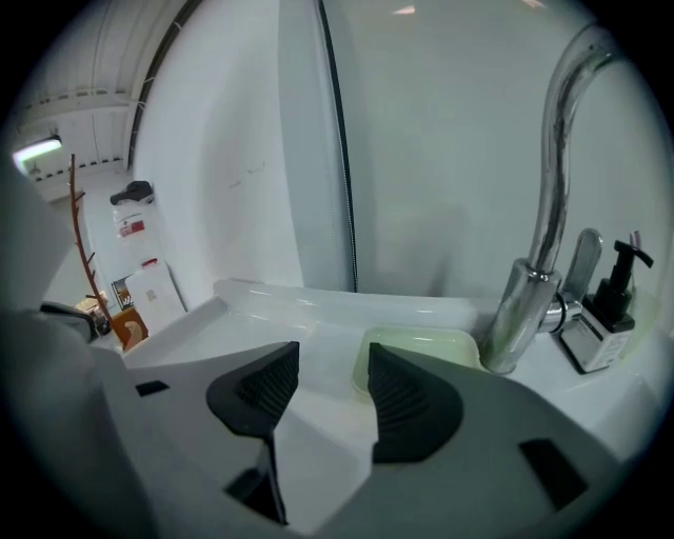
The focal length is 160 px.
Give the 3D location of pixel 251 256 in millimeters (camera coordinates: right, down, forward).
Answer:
(-163, -17, 280)

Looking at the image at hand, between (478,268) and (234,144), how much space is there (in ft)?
1.709

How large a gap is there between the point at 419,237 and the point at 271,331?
0.318 meters

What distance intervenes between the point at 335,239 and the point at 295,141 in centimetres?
18.6

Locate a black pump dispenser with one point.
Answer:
(614, 281)

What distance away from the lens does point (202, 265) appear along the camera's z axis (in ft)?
1.366

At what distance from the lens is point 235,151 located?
0.213 metres

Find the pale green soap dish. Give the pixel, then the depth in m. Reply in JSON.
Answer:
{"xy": [418, 344], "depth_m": 0.151}

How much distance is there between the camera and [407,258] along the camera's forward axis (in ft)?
1.044

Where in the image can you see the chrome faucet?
(540, 221)

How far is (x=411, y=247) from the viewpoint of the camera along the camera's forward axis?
308mm

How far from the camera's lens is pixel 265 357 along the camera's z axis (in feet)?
0.208

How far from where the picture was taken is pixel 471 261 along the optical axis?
266 millimetres

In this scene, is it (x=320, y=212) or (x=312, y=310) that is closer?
(x=312, y=310)

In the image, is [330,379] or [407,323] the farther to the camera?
[407,323]

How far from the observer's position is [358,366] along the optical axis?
0.463 ft

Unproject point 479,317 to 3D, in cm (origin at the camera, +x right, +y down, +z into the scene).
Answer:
(16.3, 6.0, 14.1)

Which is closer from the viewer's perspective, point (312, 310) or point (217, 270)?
point (312, 310)

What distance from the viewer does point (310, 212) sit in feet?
0.793

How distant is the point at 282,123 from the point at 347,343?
299mm
